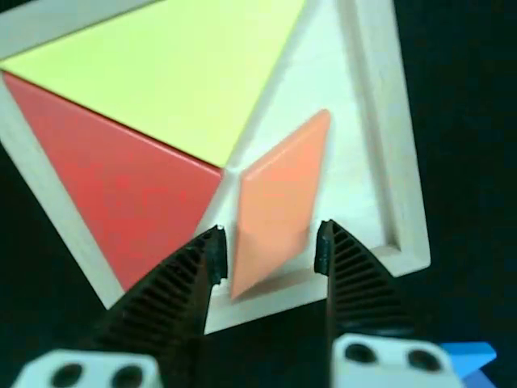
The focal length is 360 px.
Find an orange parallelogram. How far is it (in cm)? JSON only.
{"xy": [279, 195], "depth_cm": 13.3}
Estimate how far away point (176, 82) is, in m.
0.116
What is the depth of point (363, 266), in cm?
10.5
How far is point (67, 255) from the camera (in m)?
0.138
